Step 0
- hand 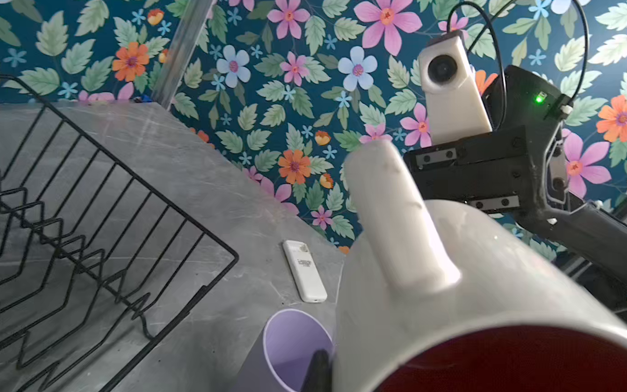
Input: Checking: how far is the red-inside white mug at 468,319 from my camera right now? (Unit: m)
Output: ~0.058 meters
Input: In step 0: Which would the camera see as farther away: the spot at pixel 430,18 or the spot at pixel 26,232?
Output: the spot at pixel 430,18
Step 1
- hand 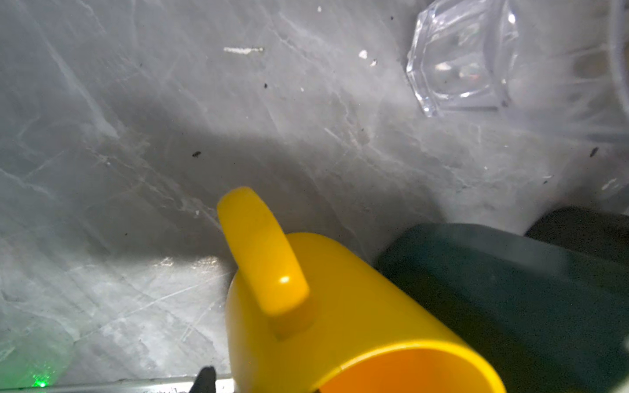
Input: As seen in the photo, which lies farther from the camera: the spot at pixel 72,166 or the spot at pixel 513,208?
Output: the spot at pixel 513,208
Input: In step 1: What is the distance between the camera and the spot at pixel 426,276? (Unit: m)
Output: ~0.154 meters
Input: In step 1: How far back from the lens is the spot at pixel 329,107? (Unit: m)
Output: ~0.163 meters
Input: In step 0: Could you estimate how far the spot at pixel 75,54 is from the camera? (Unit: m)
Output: ~0.581 meters
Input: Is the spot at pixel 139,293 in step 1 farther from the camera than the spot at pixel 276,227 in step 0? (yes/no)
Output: no
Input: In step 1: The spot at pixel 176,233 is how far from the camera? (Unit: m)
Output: ~0.144 meters
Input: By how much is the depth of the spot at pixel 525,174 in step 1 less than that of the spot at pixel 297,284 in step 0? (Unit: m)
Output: 0.345 meters
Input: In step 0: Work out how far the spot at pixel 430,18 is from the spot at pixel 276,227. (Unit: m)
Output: ~0.520 meters
